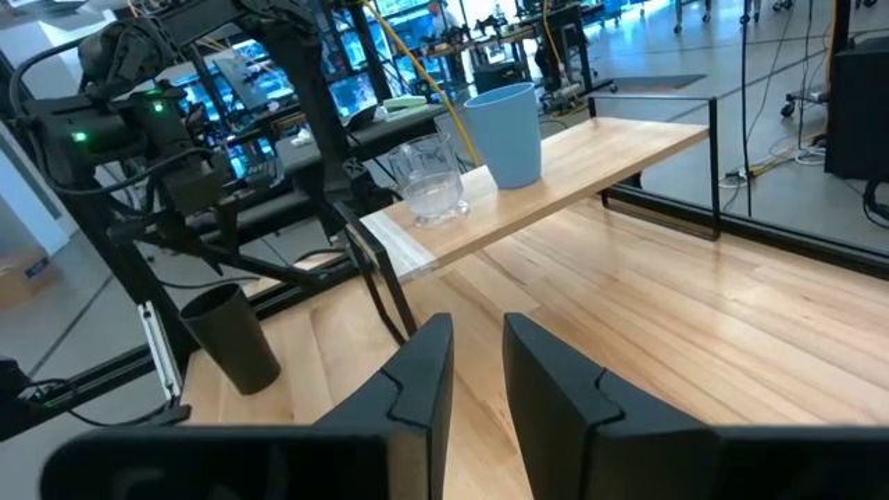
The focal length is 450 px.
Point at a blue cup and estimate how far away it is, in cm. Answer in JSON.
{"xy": [502, 111], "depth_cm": 47.5}
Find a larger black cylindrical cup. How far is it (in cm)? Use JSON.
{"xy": [217, 314], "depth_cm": 54.0}
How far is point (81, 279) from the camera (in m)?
3.781
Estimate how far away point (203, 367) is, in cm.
67.6
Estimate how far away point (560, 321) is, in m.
0.524
